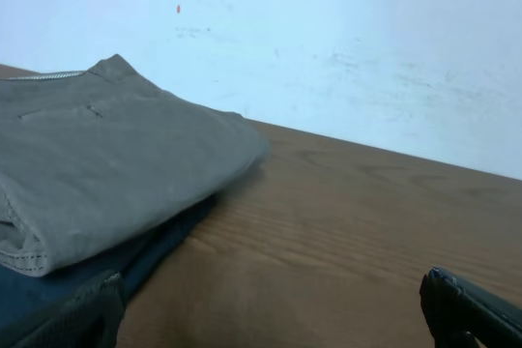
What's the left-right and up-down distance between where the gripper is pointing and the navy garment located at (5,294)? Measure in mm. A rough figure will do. Before approaching the navy garment, the arm must first move 145 mm left and 60 mm down.
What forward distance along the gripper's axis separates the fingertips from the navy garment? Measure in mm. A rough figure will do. Counting only the direction the gripper points, the navy garment is ahead of the jaw tips by 51 mm.
